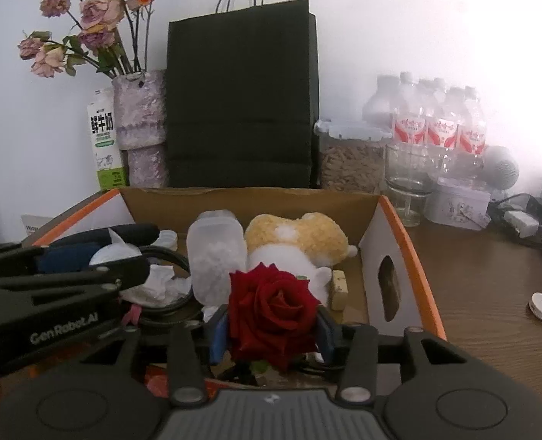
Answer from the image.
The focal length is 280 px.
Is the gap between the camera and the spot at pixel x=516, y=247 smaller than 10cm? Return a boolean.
False

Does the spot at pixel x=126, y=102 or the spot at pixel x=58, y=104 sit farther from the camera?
The spot at pixel x=58, y=104

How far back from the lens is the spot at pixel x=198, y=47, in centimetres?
Roughly 39.9cm

